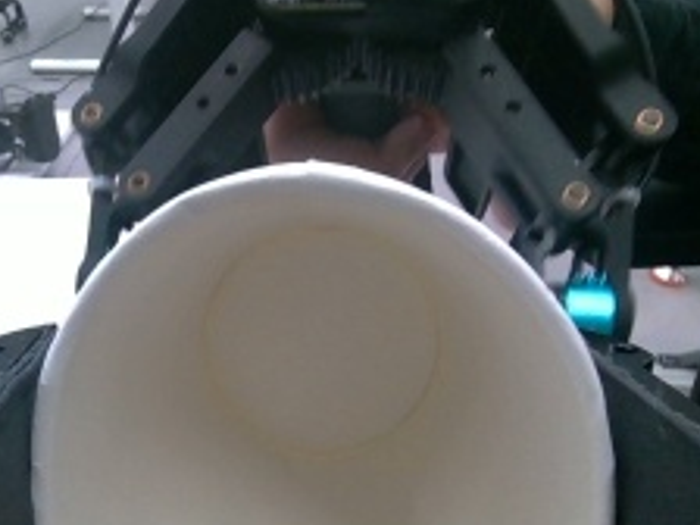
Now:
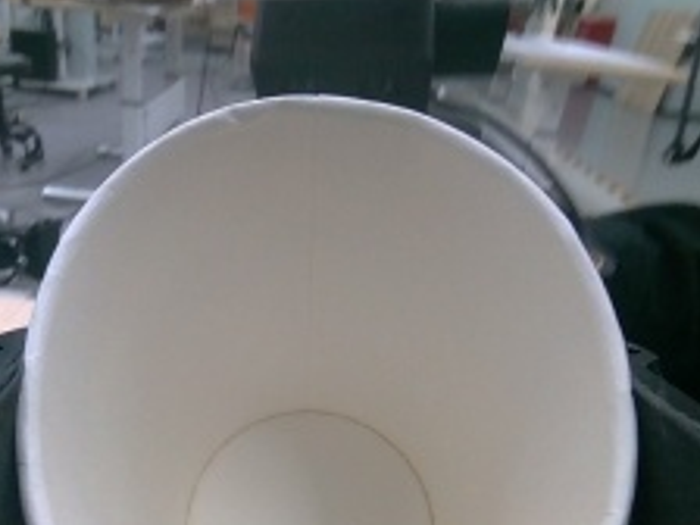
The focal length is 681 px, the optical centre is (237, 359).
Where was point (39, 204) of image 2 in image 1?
[29, 79]
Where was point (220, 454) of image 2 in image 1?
[227, 317]
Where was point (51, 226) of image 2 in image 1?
[44, 102]
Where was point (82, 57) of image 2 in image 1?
out of view
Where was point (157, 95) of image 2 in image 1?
out of view
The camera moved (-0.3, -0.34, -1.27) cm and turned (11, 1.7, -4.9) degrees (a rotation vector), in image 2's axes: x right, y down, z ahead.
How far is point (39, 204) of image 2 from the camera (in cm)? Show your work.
Match in image 1: (29, 79)
Lens distortion: small
Corrected for the turn = (29, 79) rotated by (-11, -1.7, 4.9) degrees = (38, 204)
Disparity in x = 38 − 39 = -1 px, too small to triangulate
Depth ≈ 258.1 cm
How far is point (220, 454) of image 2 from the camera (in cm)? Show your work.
Match in image 1: (227, 317)
Lens distortion: small
Corrected for the turn = (227, 317) rotated by (-11, -1.7, 4.9) degrees = (205, 447)
Disparity in x = 205 − 220 = -15 px
Pixels from centre = 205 − 237 = -32 px
Depth = (focal length × move right − pixels from centre × move ahead) / disparity = (681 × (-0.3) − (-32) × (-1.27)) / (-15) = (-204.3 − 40.64) / (-15) = -244.94 / (-15) = 16.3 cm
